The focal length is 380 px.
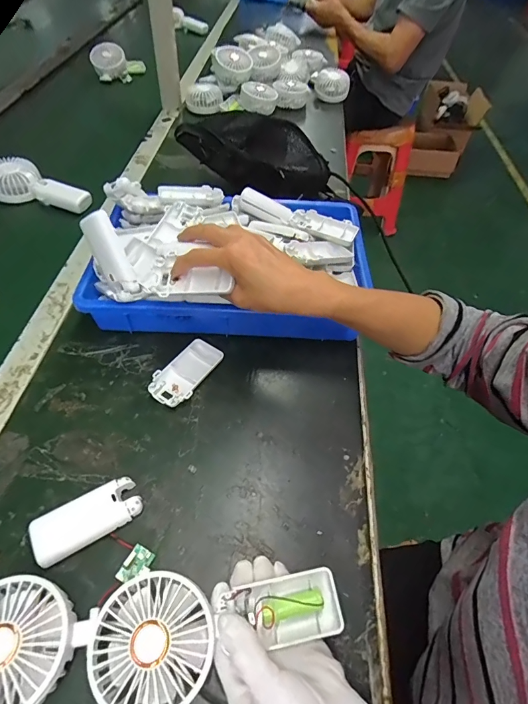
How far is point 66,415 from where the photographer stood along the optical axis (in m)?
0.433

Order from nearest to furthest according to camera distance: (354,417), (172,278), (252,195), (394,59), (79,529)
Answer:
1. (79,529)
2. (172,278)
3. (354,417)
4. (252,195)
5. (394,59)

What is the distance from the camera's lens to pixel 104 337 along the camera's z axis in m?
0.505

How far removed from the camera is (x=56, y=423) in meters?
0.426

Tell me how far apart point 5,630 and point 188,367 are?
0.926 ft

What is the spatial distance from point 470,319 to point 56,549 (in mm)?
440

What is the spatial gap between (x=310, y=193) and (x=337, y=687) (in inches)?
28.79

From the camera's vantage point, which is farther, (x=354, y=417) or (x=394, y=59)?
(x=394, y=59)

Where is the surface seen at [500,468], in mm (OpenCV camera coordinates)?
(731, 360, 1184)

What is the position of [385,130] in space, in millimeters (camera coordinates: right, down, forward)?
(544, -992, 1713)

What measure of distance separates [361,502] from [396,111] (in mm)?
1819

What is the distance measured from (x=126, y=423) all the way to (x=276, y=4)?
2.312m

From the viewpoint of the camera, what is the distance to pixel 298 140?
0.722 m

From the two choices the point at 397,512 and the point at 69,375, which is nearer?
the point at 69,375

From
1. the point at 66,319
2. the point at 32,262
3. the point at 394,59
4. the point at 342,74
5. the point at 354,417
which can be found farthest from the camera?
the point at 394,59

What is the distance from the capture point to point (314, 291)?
0.360m

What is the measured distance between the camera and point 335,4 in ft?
5.174

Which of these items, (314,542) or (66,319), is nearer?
(314,542)

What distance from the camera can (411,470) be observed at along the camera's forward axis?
1172mm

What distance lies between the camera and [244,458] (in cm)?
41.2

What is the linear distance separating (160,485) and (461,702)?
0.296 metres

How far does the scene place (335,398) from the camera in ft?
1.523

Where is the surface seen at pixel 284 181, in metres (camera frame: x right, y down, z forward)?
(0.037, -0.301, 0.677)
